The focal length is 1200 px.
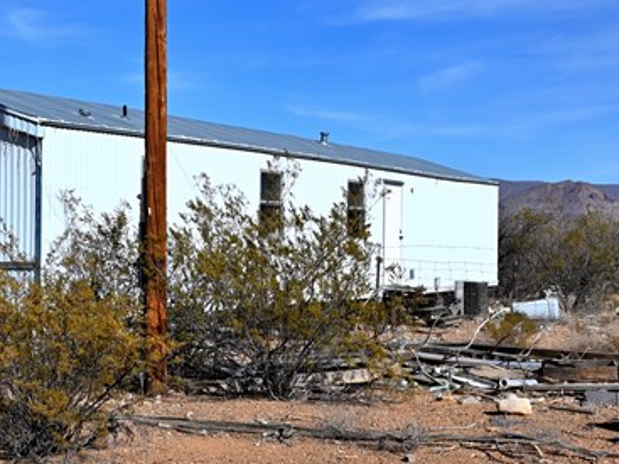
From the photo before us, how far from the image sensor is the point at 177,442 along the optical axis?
25.3ft

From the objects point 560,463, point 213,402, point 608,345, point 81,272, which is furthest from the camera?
point 608,345

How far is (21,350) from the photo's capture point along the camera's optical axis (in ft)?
22.5

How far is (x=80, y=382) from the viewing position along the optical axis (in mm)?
7168

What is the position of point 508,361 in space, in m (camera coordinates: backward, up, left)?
(-12.04, -1.25, -1.89)

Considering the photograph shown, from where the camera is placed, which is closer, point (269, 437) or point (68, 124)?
point (269, 437)

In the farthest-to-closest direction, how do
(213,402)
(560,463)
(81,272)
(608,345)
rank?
(608,345)
(81,272)
(213,402)
(560,463)

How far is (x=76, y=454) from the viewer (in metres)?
7.09

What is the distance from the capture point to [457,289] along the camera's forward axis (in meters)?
21.9

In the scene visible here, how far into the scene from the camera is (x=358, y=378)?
10.5 m

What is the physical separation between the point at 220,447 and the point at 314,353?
250 centimetres

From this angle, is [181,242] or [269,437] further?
[181,242]

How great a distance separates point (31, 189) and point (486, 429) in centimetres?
602

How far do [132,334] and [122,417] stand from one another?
100 cm

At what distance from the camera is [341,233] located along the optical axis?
405 inches

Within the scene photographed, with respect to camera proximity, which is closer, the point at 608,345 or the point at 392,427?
the point at 392,427

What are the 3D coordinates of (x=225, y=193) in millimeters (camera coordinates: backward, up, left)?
(-14382, 463, 1016)

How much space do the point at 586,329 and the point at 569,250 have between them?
24.5 feet

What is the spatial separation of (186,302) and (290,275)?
0.91 meters

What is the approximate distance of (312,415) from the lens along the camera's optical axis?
8.91 m

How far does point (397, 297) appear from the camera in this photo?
428 inches

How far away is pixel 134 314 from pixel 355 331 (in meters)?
1.85

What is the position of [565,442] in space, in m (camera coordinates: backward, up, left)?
(-7.79, -1.30, -1.56)
